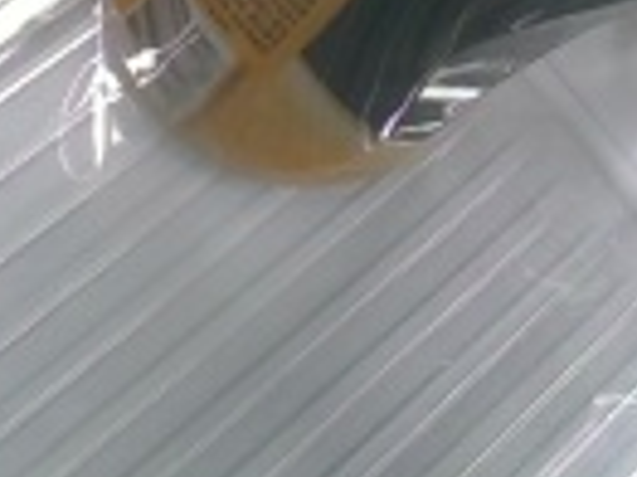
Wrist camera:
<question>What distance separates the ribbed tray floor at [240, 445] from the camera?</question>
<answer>It's 167 mm away.</answer>
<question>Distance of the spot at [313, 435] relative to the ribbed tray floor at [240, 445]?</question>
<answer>About 12 mm apart.</answer>
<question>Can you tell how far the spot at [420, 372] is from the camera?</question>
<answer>Close to 178 mm.</answer>
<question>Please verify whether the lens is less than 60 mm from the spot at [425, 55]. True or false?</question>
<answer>False</answer>
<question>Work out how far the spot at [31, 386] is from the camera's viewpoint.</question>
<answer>The camera is 158 mm from the spot at [31, 386].</answer>
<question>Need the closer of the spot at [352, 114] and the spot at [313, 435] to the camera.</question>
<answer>The spot at [352, 114] is closer to the camera.</answer>
